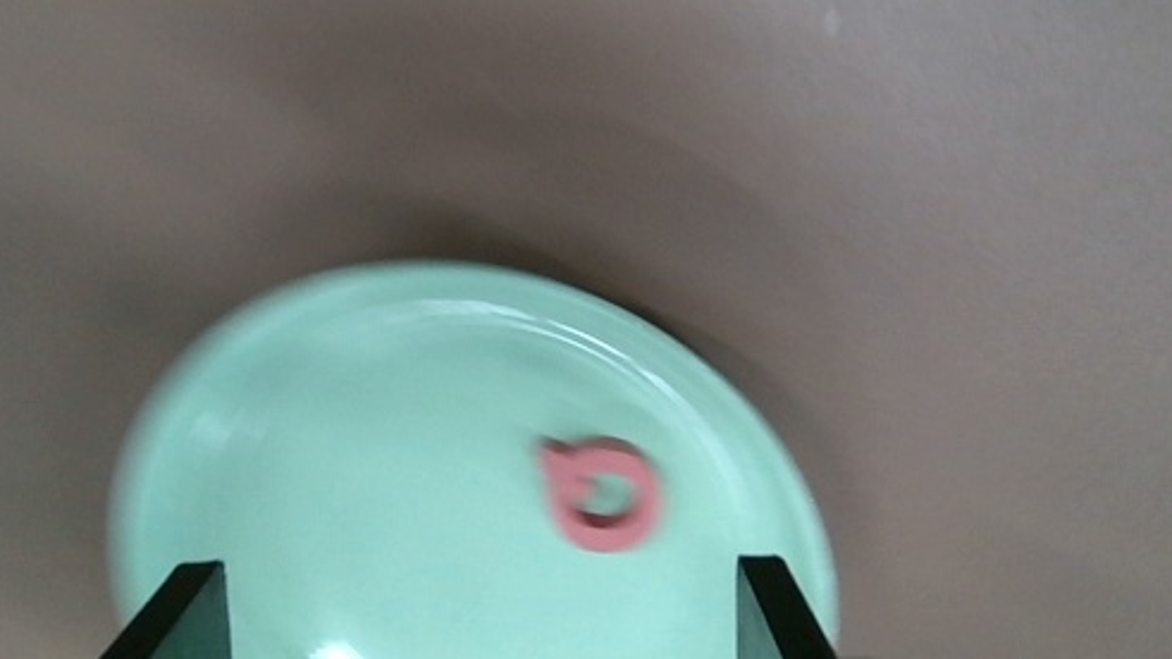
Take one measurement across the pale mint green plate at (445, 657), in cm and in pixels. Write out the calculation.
True span ≈ 19.4 cm
Opposite edges: (113, 537), (824, 537)
Apparent span = 824 − 113 = 711 px
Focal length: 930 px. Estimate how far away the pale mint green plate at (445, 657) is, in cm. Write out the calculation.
Distance from the camera = focal length × true span / apparent span = 930 × 19.4 / 711 = 25.4 cm
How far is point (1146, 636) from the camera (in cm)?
25.4
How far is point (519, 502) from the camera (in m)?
0.265
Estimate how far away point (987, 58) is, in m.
0.221
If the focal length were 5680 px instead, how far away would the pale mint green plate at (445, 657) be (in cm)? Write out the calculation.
Distance from the camera = focal length × true span / apparent span = 5680 × 19.4 / 711 = 155.0 cm
